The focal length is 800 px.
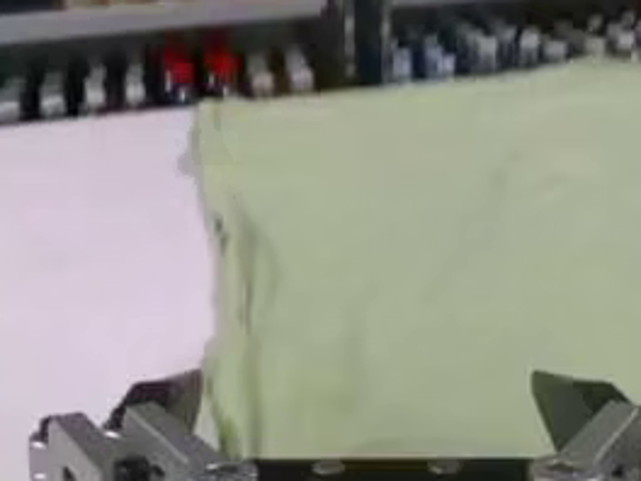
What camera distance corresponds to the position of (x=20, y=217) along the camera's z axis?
1.670 ft

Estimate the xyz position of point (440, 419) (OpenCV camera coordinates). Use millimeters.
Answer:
(51, 74, 341)

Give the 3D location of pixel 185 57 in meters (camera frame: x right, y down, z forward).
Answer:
(-0.241, -0.329, 1.422)

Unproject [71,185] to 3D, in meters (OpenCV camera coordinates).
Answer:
(-0.170, -0.038, 0.545)

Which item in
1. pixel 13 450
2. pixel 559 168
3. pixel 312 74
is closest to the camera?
pixel 13 450

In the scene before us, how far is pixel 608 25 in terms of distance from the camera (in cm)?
155.7

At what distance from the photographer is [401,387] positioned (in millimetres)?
359

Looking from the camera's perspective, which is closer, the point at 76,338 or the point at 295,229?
the point at 76,338

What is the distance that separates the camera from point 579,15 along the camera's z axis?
1.64m

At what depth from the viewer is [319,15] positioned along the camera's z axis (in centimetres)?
138.0

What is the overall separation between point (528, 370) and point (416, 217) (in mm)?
151

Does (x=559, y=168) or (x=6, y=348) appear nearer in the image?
(x=6, y=348)

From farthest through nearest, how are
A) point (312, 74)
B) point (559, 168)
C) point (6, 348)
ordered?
point (312, 74), point (559, 168), point (6, 348)

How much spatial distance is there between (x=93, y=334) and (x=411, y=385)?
16.0 cm

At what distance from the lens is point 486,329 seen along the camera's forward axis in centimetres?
39.5

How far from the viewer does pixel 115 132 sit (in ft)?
2.04

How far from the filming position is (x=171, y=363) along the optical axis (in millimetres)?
381

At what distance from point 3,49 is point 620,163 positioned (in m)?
1.26

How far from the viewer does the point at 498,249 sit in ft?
1.50

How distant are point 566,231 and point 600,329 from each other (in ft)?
0.30

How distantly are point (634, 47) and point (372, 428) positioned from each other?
1352 millimetres

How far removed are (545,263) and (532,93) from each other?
0.26 m

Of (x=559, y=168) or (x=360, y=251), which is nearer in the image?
(x=360, y=251)
